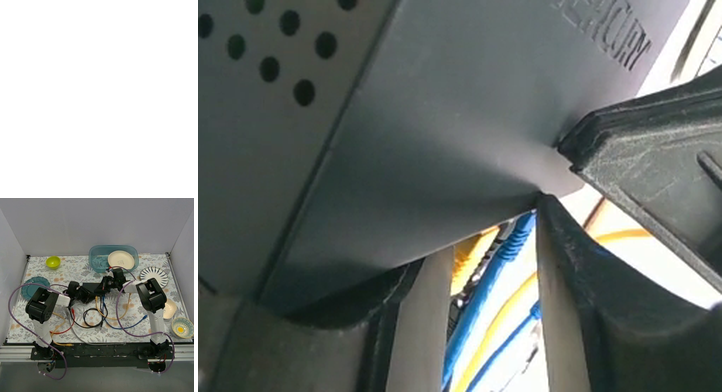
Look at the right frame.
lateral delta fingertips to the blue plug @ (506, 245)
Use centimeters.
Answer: 0.4 cm right
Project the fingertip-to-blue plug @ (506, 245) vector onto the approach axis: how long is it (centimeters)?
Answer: 1.0 cm
